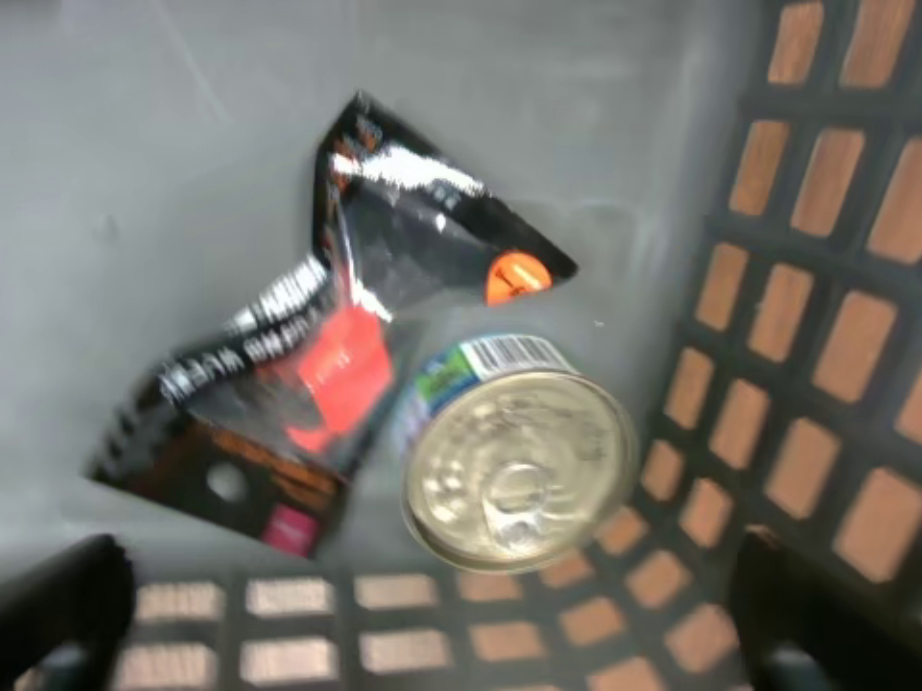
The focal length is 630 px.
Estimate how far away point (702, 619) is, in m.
0.19
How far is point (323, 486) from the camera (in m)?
0.20
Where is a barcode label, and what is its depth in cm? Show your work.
Location: (500, 354)
Edge pixels: (468, 359), (558, 351)
Span in the image = √((558 - 468)² + (359 - 351)²) = 90 px
Real span ≈ 2.9 cm
Depth = focal length × real span / span in the image = 630 × 2.9 / 90 = 20.3 cm
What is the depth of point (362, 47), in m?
0.16
